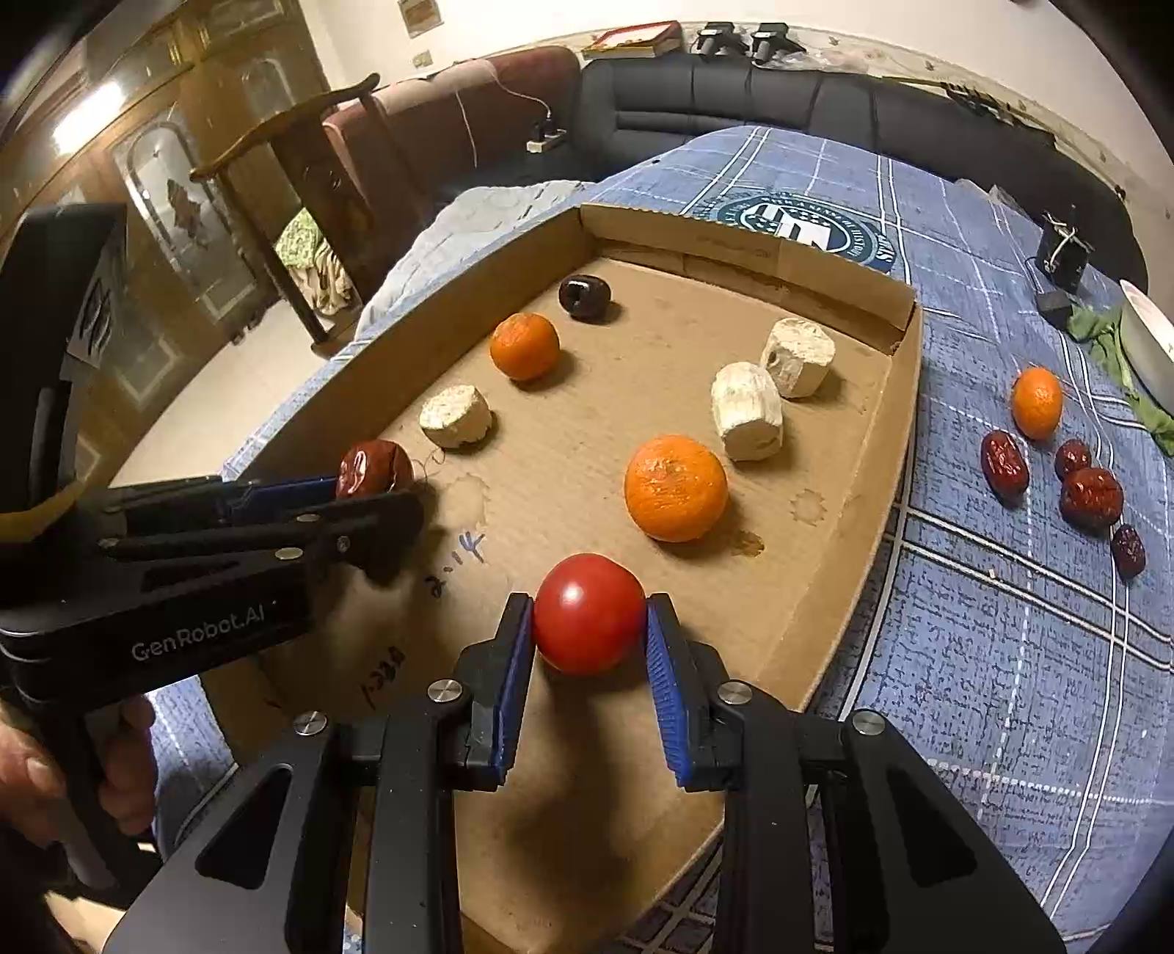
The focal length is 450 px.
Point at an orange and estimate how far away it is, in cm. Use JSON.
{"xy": [674, 485], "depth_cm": 12.6}
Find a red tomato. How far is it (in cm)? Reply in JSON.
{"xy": [588, 604], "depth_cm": 10.8}
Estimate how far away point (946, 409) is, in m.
0.155
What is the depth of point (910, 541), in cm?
12.9
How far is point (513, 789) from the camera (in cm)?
10.7
